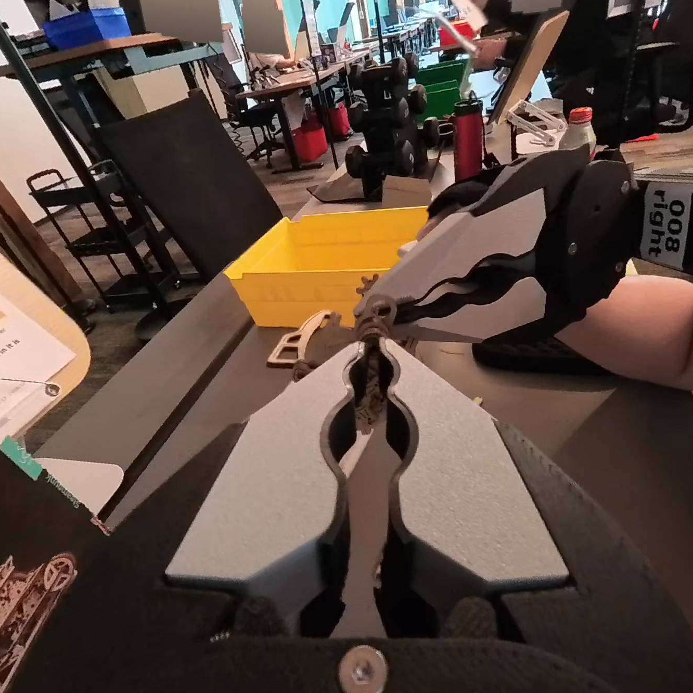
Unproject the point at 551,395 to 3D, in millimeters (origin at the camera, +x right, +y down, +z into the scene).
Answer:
(226, 55, 441)

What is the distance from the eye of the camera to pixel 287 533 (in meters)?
0.070

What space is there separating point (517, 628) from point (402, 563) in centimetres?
2.1

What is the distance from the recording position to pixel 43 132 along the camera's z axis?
4.788m

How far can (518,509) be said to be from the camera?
71 mm

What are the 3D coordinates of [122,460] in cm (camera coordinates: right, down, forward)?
(-26.2, 13.8, 50.6)

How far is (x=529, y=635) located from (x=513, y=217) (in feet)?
0.571

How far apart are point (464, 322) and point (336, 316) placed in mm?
64

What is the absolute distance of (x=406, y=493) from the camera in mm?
76

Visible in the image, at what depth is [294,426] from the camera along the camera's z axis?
9.5 cm

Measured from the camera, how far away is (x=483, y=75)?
2.509 meters

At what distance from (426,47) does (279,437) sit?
5.279 meters

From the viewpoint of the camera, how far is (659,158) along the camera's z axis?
9.155 ft

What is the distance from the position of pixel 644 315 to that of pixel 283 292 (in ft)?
1.449

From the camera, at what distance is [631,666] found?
48mm

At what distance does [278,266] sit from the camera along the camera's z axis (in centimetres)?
76.1

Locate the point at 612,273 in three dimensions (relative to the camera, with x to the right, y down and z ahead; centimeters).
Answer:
(14.6, -3.9, 22.2)

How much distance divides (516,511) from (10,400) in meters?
0.438
